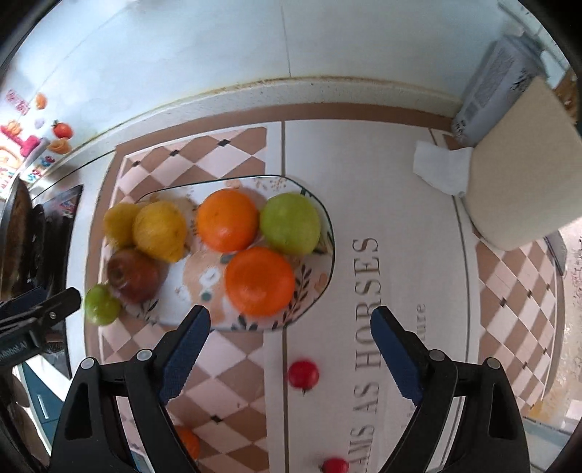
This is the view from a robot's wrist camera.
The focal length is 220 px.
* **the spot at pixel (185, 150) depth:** 0.286 m
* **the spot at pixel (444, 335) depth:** 0.200 m
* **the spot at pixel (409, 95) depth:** 0.244 m
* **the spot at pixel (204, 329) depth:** 0.104 m
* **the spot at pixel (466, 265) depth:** 0.215 m
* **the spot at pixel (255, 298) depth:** 0.178 m
